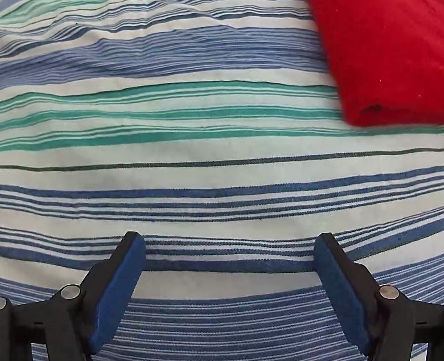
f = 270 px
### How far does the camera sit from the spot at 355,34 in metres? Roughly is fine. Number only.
0.16

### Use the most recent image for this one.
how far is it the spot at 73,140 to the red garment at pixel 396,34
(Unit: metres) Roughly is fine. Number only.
0.24

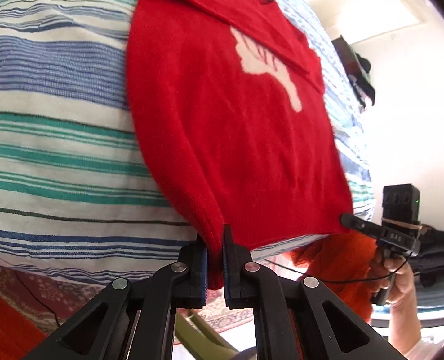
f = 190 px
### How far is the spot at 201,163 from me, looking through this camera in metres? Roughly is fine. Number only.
0.13

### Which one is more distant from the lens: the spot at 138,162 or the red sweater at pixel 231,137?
red sweater at pixel 231,137

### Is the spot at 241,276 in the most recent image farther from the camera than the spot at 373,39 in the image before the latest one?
no

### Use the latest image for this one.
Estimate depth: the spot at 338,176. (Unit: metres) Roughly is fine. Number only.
0.27

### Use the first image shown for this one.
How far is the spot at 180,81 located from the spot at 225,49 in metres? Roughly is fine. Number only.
0.04

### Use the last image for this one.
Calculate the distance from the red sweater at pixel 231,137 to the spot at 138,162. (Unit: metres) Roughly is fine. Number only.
0.08

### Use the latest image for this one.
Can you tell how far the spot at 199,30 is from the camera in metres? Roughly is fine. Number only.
0.15

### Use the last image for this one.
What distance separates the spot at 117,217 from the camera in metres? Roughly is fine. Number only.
0.10

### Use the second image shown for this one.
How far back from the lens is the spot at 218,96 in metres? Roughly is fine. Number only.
0.15

